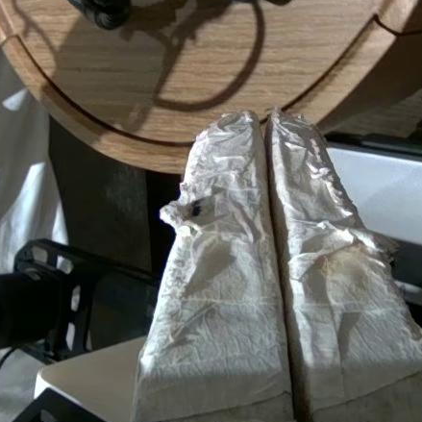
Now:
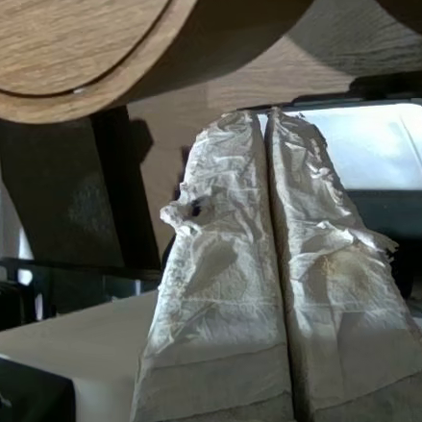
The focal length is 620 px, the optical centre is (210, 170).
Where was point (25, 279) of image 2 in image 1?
[65, 267]
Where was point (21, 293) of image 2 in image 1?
[60, 282]
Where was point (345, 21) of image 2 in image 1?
hidden
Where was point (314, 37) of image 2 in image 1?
hidden
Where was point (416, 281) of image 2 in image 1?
out of view
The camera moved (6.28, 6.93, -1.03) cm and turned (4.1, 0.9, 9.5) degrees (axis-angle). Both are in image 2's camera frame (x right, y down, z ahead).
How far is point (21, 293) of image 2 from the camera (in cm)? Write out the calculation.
Same point in image 1: (60, 282)
Lens distortion: small
Corrected for the turn = (60, 282) rotated by (-4.1, -0.9, -9.5) degrees = (72, 354)
Shift in y = 354 - 293 = 61 px
Pixels from centre = 354 - 170 = 184 px
Depth = (focal length · move down - pixels from centre · move ahead) / shift = (620 · 6.93 - 184 · (-1.03)) / 61 = (4296.6 - (-189.52)) / 61 = 4486.12 / 61 = 73.5 cm
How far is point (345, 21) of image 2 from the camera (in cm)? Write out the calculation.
Same point in image 1: hidden, so can't triangulate
Estimated depth ≈ 91.4 cm
